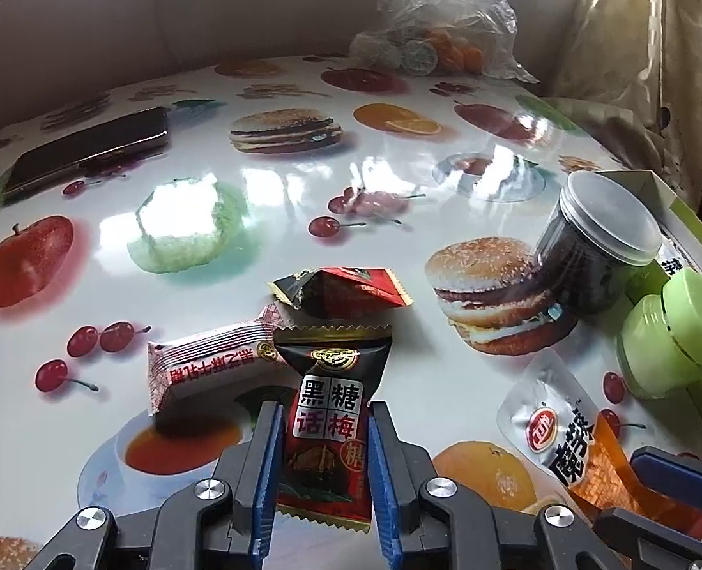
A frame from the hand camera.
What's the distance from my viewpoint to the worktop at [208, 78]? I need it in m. 0.368 m.
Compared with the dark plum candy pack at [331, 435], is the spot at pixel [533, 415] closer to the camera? No.
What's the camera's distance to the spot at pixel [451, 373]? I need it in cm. 16.5 cm.
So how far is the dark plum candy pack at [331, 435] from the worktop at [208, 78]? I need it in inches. 16.0 in.
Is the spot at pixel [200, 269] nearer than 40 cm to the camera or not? Yes.
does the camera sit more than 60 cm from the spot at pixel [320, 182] No.
